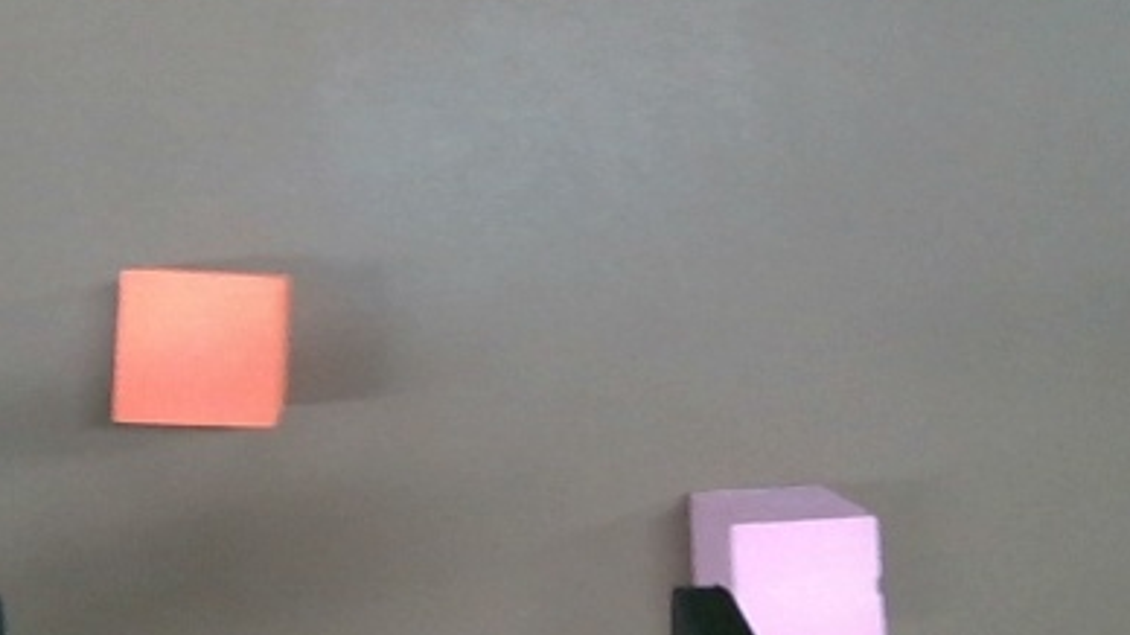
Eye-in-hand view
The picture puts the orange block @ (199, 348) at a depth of 438 millimeters.
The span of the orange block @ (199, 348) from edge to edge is 65 millimeters.
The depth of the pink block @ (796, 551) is 447 millimeters.
